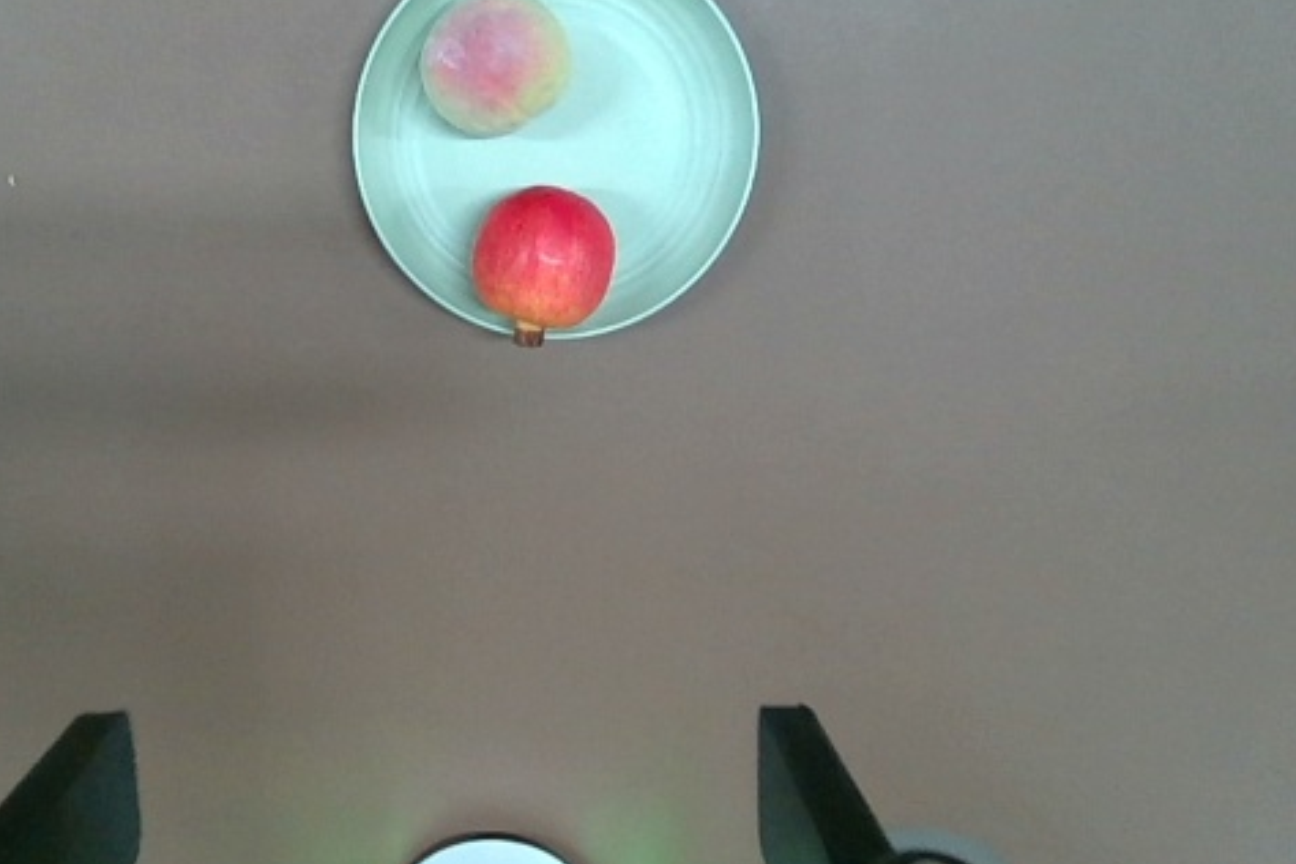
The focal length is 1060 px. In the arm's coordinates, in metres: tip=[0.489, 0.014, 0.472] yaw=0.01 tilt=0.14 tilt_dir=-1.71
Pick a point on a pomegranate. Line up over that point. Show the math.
Pomegranate: at (545, 247)
Where the gripper would land: (505, 258)
Error right in the image ≈ 0.021 m
Error up in the image ≈ 0.006 m
Image right, in the arm's axes = (cos(yaw), sin(yaw)) = (cos(0.01), sin(0.01)) = (1.000, 0.010)
Image up, in the arm's axes = (-sin(yaw), cos(yaw)) = (-0.010, 1.000)
Move = error right · image right + error up · image up = 0.021 · (1.000, 0.010) + 0.006 · (-0.010, 1.000) = (0.021, 0.006) m
New position = tip + move = (0.489, 0.014) + (0.021, 0.006) = (0.510, 0.020) m
Length of the move = √(0.021² + 0.006²) = 0.022 m
Lined up to begin with (within 0.02 m)? 0.022 ≥ 0.02, so no
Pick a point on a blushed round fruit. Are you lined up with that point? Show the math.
Blushed round fruit: at (496, 61)
Where the gripper would land: (505, 258)
Error right in the image ≈ -0.003 m
Error up in the image ≈ 0.099 m
Image right, in the arm's axes = (cos(yaw), sin(yaw)) = (cos(0.01), sin(0.01)) = (1.000, 0.010)
Image up, in the arm's axes = (-sin(yaw), cos(yaw)) = (-0.010, 1.000)
Move = error right · image right + error up · image up = -0.003 · (1.000, 0.010) + 0.099 · (-0.010, 1.000) = (-0.004, 0.099) m
New position = tip + move = (0.489, 0.014) + (-0.004, 0.099) = (0.485, 0.113) m
Length of the move = √((-0.004)² + 0.099²) = 0.099 m
Lined up (within 0.02 m)? 0.099 ≥ 0.02, so no
